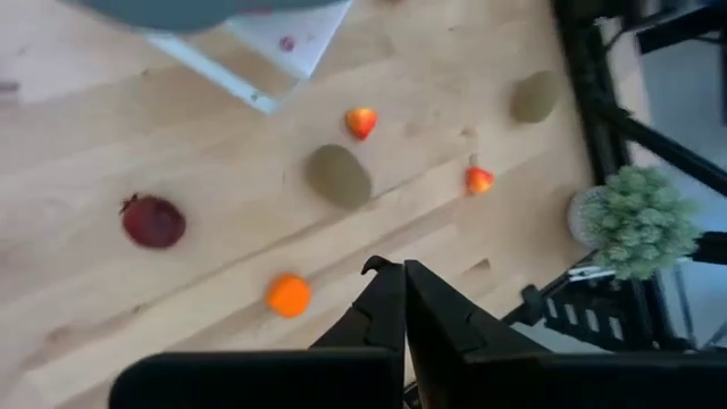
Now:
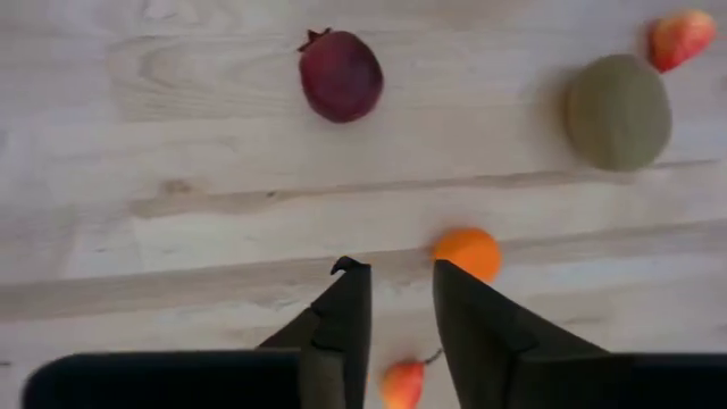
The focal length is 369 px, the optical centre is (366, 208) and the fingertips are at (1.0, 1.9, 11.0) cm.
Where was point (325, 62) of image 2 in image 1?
[138, 220]
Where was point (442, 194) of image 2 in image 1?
[258, 261]
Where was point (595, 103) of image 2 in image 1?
[323, 176]
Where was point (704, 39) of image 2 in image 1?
[371, 119]
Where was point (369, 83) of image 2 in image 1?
[173, 222]
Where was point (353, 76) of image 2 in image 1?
[160, 223]
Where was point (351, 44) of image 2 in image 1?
[152, 204]
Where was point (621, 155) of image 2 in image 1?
[349, 200]
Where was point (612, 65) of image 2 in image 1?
[323, 153]
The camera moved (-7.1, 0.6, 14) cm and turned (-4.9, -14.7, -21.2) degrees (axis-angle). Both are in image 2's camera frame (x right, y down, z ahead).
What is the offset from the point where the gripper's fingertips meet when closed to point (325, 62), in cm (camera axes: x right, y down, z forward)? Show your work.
Same point in image 1: (138, 220)
Lens distortion: small
Without the rotation = (138, 220) rotated by (4.9, 14.7, 21.2) degrees = (265, 131)
Parallax in y = 131 − 62 = 69 px
Pixels from centre = 131 − 208 = -77 px
Depth = (focal length × move down − pixels from centre × move ahead) / parallax = (369 × 0.6 − (-77) × 14) / 69 = (221.4 − (-1078)) / 69 = 1299.4 / 69 = 18.8 cm
Right of the camera = (x − centre x) × depth / focal length = (325 − 366) × 18.8 / 369 = -2.1 cm
Down from the camera = (y − centre y) × depth / focal length = (62 − 208) × 18.8 / 369 = -7.4 cm
From the fingertips = (right, down, depth) − fingertips = (-2.1, -7.4, 18.8) − (1.0, 1.9, 11.0) = (-3.1, -9.3, 7.8) cm
Between the fingers? no
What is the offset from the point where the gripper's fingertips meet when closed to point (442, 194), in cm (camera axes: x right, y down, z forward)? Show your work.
Same point in image 1: (258, 261)
Lens distortion: small
Without the rotation = (258, 261) rotated by (4.9, 14.7, 21.2) degrees = (348, 204)
Parallax in x = 348 − 442 = -94 px
Pixels from centre = 348 − 366 = -18 px
Depth = (focal length × move right − pixels from centre × move ahead) / parallax = (369 × (-7.1) − (-18) × 14) / (-94) = (-2619.9 − (-252)) / (-94) = -2367.9 / (-94) = 25.2 cm
Right of the camera = (x − centre x) × depth / focal length = (442 − 366) × 25.2 / 369 = 5.2 cm
Down from the camera = (y − centre y) × depth / focal length = (194 − 208) × 25.2 / 369 = -1.0 cm
From the fingertips = (right, down, depth) − fingertips = (5.2, -1.0, 25.2) − (1.0, 1.9, 11.0) = (4.2, -2.9, 14.2) cm
Between the fingers? no
